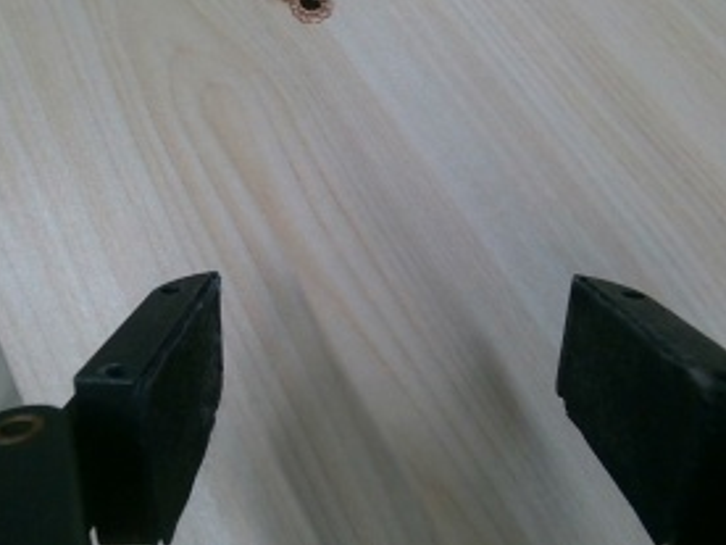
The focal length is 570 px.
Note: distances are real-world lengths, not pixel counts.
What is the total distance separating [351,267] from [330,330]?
0.051ft

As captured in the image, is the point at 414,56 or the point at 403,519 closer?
the point at 403,519

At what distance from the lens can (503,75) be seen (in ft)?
0.477

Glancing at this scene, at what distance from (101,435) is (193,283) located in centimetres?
3.1

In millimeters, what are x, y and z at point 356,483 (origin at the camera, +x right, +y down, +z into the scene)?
(-2, 45, 123)

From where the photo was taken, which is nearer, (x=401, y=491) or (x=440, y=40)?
(x=401, y=491)

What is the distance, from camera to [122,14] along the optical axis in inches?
5.95

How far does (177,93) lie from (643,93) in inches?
4.62

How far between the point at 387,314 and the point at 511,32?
80 millimetres

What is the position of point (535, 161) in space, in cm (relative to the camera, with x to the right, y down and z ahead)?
(4.1, -2.7, 14.0)

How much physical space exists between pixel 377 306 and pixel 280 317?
23mm

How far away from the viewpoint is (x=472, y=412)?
12.6cm

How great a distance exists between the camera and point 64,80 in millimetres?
146

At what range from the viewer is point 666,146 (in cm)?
14.1

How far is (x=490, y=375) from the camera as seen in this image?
5.04 inches

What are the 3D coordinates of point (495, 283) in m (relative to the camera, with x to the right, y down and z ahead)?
(0.030, 0.002, 0.133)

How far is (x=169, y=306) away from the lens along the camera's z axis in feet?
0.269

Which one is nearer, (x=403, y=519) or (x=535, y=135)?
(x=403, y=519)

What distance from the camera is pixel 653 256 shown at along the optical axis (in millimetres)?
134

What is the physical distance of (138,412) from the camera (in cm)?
6.4

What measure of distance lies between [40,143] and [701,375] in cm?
14.9
